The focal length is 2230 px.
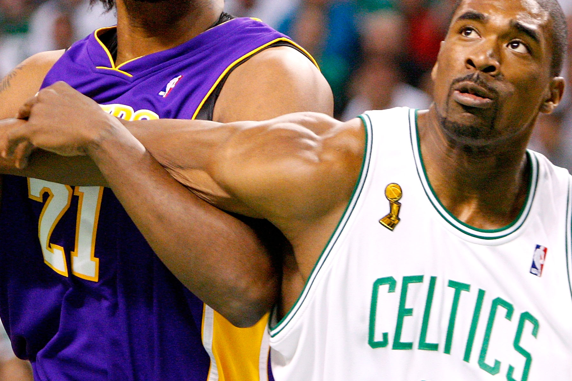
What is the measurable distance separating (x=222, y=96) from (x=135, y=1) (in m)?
0.45

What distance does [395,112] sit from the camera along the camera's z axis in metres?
5.06

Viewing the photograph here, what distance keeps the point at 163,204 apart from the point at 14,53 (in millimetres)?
11186

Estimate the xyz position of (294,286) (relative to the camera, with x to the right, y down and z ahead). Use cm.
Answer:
(2, 21, 489)

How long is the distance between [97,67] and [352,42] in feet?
29.2

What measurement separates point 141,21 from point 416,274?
4.07ft

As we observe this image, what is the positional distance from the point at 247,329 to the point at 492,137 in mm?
774

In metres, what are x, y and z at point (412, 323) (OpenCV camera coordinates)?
(0.27, 0.28, 4.70)

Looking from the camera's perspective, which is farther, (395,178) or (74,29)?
(74,29)

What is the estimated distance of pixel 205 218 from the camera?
4.78 metres

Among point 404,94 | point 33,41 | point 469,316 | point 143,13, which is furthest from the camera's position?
point 33,41

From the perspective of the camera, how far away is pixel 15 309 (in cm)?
556

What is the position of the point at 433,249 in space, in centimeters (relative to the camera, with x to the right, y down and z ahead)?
(32, 13, 478)

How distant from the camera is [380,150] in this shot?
4896mm

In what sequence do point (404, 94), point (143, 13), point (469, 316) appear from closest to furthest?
point (469, 316) < point (143, 13) < point (404, 94)

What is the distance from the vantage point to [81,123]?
4822 mm

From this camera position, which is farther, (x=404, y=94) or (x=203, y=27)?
(x=404, y=94)

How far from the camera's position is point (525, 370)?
4697mm

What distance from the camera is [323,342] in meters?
4.74

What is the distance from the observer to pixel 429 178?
16.0ft

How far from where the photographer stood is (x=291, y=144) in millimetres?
4718

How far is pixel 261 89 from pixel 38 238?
75 centimetres

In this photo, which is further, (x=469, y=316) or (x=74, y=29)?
(x=74, y=29)
